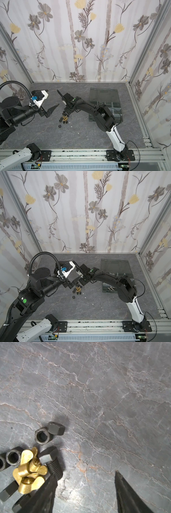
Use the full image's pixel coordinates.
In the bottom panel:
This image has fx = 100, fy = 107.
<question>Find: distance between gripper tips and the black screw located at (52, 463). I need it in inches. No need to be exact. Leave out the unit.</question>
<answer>2</answer>
